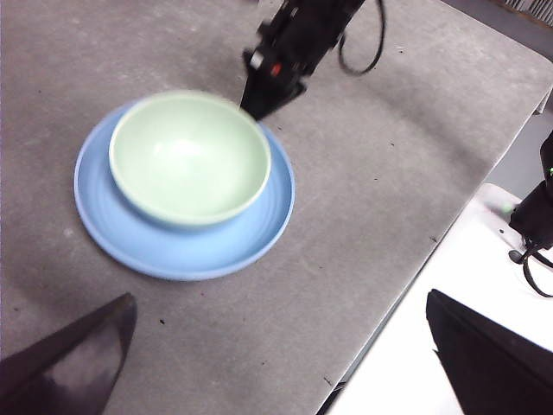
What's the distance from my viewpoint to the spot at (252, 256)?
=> Approximately 39.1 cm.
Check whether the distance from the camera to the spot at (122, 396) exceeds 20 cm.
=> Yes
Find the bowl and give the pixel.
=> (189, 156)
